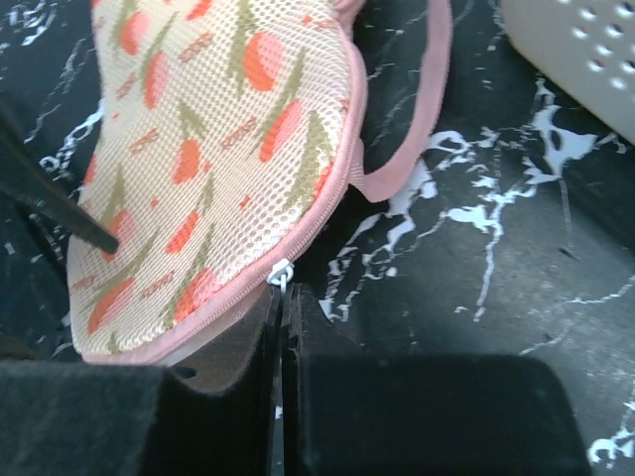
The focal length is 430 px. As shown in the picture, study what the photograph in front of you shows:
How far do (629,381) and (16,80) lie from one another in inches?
16.58

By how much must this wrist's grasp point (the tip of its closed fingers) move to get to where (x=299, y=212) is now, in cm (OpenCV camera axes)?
(0.5, -2.7, -0.1)

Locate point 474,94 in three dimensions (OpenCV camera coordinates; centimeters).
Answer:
(7.6, -6.9, 20.9)

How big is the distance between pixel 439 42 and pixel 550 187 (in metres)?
0.09

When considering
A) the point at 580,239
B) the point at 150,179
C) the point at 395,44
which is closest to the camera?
the point at 580,239

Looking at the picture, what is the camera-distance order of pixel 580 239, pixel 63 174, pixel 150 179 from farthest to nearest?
pixel 63 174
pixel 150 179
pixel 580 239

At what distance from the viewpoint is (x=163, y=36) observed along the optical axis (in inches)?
8.56

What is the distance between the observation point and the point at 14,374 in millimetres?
32

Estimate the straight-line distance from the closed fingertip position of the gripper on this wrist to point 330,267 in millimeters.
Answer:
70

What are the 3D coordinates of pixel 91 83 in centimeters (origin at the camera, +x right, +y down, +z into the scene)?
(-15.6, -10.7, 29.3)

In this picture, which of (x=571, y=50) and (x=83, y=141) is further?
(x=83, y=141)

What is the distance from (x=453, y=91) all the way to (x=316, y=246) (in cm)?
10.2

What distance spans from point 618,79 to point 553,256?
7.2 centimetres

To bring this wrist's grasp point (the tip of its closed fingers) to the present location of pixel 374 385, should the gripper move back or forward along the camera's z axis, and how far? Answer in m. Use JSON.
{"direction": "back", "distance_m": 0.116}

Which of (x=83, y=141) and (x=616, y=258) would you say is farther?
(x=83, y=141)

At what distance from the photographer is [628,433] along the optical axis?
6.59 inches

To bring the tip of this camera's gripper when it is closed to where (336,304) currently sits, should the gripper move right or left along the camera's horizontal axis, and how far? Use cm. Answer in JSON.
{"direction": "right", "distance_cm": 2.1}

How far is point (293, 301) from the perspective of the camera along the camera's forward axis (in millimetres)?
124

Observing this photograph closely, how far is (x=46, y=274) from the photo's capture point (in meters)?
0.28

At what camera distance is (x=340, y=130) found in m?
0.16

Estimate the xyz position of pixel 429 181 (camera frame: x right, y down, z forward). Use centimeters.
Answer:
(5.4, -2.7, 20.9)

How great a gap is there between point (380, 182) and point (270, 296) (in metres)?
0.11

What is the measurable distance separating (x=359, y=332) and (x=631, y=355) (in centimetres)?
11.0

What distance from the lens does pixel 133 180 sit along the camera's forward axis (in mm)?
211

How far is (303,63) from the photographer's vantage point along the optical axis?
0.598 ft

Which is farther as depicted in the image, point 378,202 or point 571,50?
point 378,202

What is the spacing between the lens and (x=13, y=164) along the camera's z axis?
12.6 centimetres
